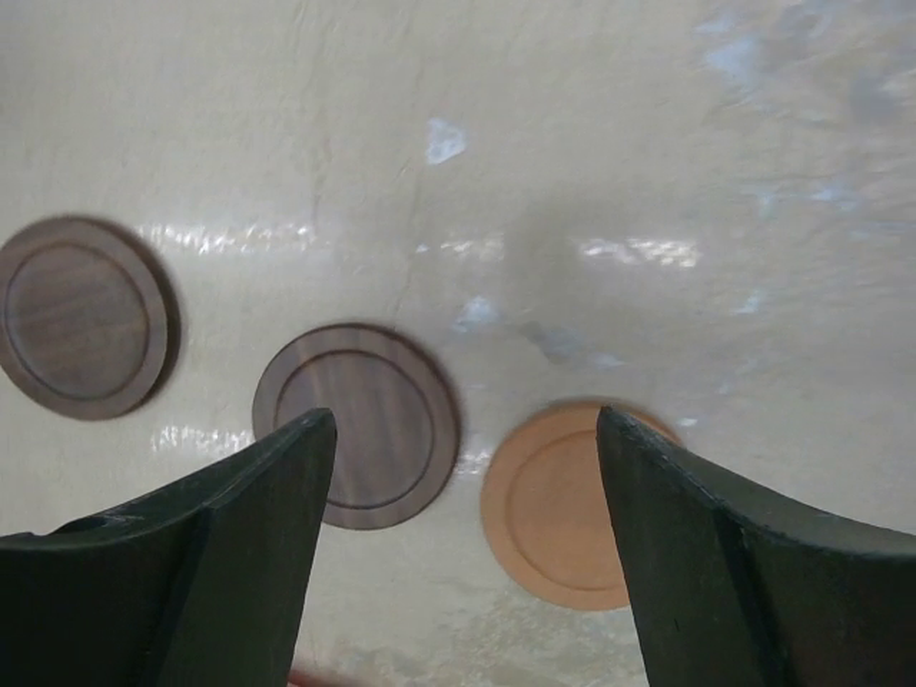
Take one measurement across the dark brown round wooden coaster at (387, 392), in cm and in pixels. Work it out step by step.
Real size: about 8.8 cm
Edges: (296, 339), (429, 502)
Size in pixels = sqrt((429 - 296)^2 + (502 - 339)^2) = 210 px
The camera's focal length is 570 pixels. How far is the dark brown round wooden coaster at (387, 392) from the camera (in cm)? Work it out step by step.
Depth = focal length * real size / size in pixels = 570 * 8.8 / 210 = 23.9 cm
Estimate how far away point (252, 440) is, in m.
0.249
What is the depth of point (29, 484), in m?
0.267
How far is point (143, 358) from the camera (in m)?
0.242
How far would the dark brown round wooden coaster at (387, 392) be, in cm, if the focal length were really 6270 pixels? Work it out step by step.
Depth = focal length * real size / size in pixels = 6270 * 8.8 / 210 = 262.7 cm
